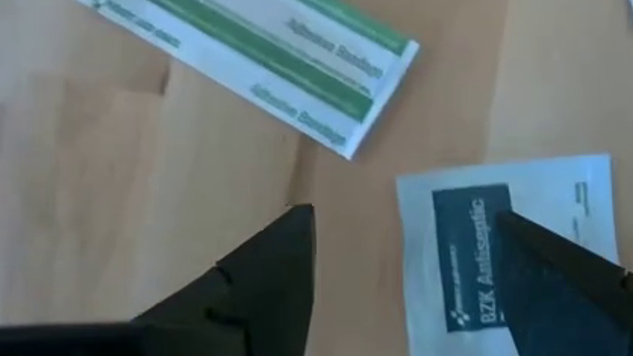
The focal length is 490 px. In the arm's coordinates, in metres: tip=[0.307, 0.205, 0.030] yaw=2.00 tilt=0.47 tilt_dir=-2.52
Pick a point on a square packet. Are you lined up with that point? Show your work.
Square packet: pixel (462, 264)
Spot straight below the gripper: (410, 224)
Offset right in the image ≈ 0.013 m
Offset up in the image ≈ -0.010 m
Image right, in the arm's axes = (cos(yaw), sin(yaw)) = (cos(2.00), sin(2.00)) = (-0.416, 0.909)
Image up, in the arm's axes = (-sin(yaw), cos(yaw)) = (-0.909, -0.416)
Move = offset right * image right + offset up * image up = 0.013 * (-0.416, 0.909) + (-0.010) * (-0.909, -0.416) = (0.004, 0.016) m
Target = tip + move = (0.307, 0.205) + (0.004, 0.016) = (0.311, 0.221) m
Distance to move = sqrt(0.004^2 + 0.016^2) = 0.016 m
Lined up (within 0.02 m)? 0.016 < 0.02, so yes
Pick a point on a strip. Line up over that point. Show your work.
Strip: pixel (247, 18)
Spot straight below the gripper: (410, 224)
Offset right in the image ≈ -0.043 m
Offset up in the image ≈ 0.055 m
Image right, in the arm's axes = (cos(yaw), sin(yaw)) = (cos(2.00), sin(2.00)) = (-0.416, 0.909)
Image up, in the arm's axes = (-sin(yaw), cos(yaw)) = (-0.909, -0.416)
Move = offset right * image right + offset up * image up = -0.043 * (-0.416, 0.909) + 0.055 * (-0.909, -0.416) = (-0.032, -0.062) m
Target = tip + move = (0.307, 0.205) + (-0.032, -0.062) = (0.275, 0.143) m
Distance to move = sqrt((-0.032)^2 + (-0.062)^2) = 0.070 m
Lined up before moving (within 0.02 m)? 0.070 >= 0.02, so no
